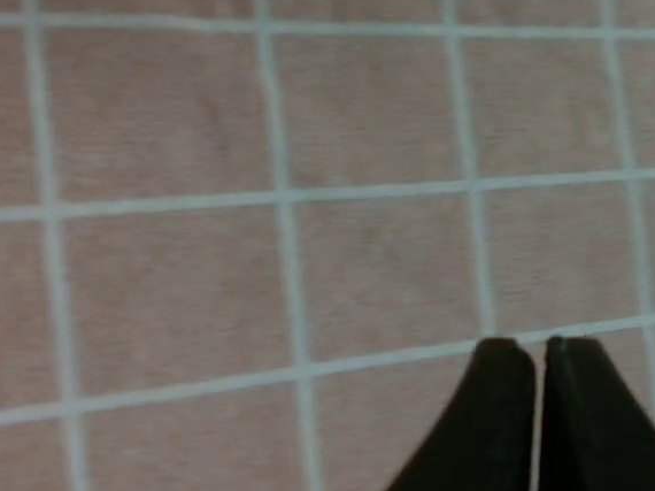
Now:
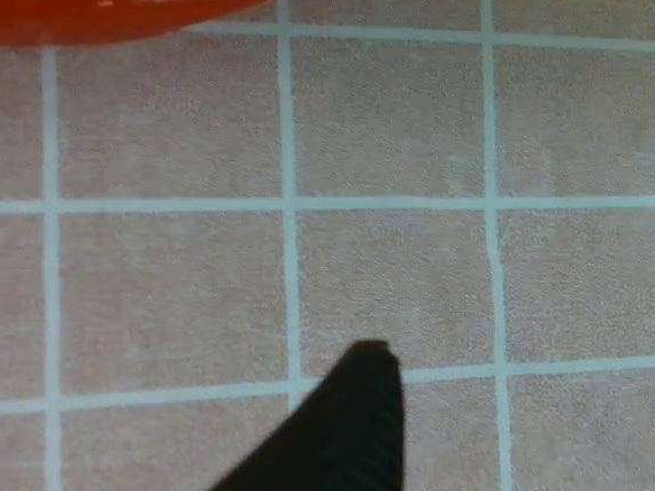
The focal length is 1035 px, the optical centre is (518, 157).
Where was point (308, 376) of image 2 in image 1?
[65, 201]
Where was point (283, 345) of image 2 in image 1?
[33, 168]
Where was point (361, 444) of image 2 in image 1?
on the gripper
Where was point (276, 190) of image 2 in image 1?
[15, 5]
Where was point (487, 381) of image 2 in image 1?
[269, 207]
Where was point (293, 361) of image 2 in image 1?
[46, 185]
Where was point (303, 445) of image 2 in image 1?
on the gripper
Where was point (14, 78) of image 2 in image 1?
out of view
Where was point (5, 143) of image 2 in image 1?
out of view
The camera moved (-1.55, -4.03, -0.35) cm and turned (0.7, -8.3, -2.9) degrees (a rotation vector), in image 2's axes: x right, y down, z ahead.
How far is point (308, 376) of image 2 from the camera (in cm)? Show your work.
In image 1: (65, 201)
Lens distortion: small
Without the rotation = (65, 201) rotated by (-0.7, 8.3, 2.9) degrees = (232, 193)
Shift in y = 193 - 376 = -183 px
Pixels from centre = 193 - 157 = 36 px
Depth = (focal length * move down - pixels from centre * move ahead) / shift = (1035 * (-4.03) - 36 * (-0.35)) / (-183) = (-4171.05 - (-12.6)) / (-183) = -4158.45 / (-183) = 22.7 cm
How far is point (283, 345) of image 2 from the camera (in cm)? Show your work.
In image 1: (33, 168)
Lens distortion: small
Without the rotation = (33, 168) rotated by (-0.7, 8.3, 2.9) degrees = (205, 160)
Shift in y = 160 - 345 = -185 px
Pixels from centre = 160 - 157 = 3 px
Depth = (focal length * move down - pixels from centre * move ahead) / shift = (1035 * (-4.03) - 3 * (-0.35)) / (-185) = (-4171.05 - (-1.05)) / (-185) = -4170 / (-185) = 22.5 cm
